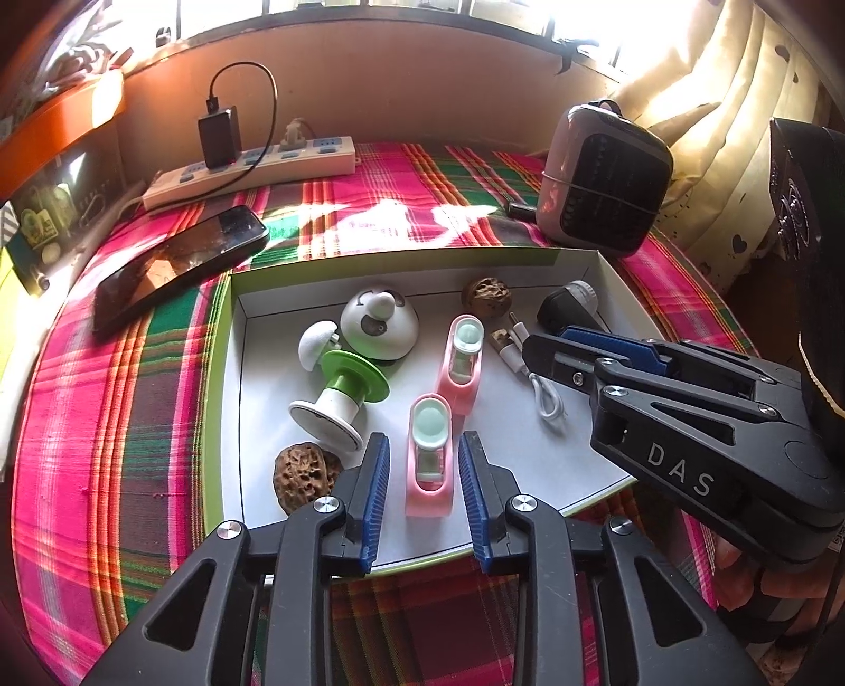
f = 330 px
object width the walnut seen at (485, 298)	3 centimeters.
closest between the walnut seen at (485, 298) and the power strip	The walnut.
direct distance the pink clip seen at (429, 487)–the power strip seen at (324, 155)	32 centimeters.
